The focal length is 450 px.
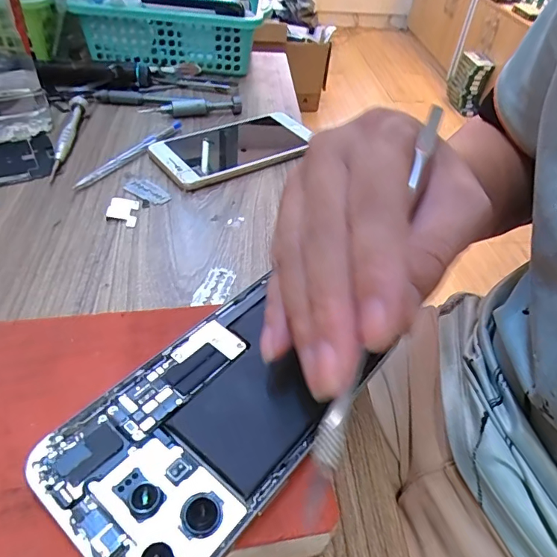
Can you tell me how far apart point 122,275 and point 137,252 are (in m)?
0.024

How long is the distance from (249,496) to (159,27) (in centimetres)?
51.6

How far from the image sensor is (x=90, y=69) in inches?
20.12

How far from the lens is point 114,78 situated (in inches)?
19.47

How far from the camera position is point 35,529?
0.153m

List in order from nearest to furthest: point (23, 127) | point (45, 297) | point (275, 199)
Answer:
point (45, 297)
point (275, 199)
point (23, 127)

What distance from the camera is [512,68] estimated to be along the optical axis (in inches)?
13.50

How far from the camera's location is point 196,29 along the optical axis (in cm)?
51.0

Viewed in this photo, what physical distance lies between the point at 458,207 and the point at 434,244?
24mm

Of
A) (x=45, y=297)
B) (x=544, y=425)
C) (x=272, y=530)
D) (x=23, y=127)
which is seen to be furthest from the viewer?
(x=23, y=127)

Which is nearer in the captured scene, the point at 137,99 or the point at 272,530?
the point at 272,530

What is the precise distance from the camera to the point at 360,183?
0.174m

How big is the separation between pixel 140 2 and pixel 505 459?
1.868ft

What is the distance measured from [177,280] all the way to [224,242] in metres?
0.050

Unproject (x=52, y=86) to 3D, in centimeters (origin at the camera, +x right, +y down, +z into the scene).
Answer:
(-25.1, -21.2, 49.7)

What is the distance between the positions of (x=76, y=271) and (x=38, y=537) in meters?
0.183

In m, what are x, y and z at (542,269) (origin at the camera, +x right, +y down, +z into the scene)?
(0.171, -0.006, 0.291)

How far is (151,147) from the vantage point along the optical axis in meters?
0.410

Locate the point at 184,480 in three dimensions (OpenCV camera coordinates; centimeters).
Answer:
(-3.4, 7.3, 16.2)

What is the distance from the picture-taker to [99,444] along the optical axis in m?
0.169

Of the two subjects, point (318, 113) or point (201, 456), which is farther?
point (318, 113)

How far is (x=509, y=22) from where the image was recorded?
1.978 m
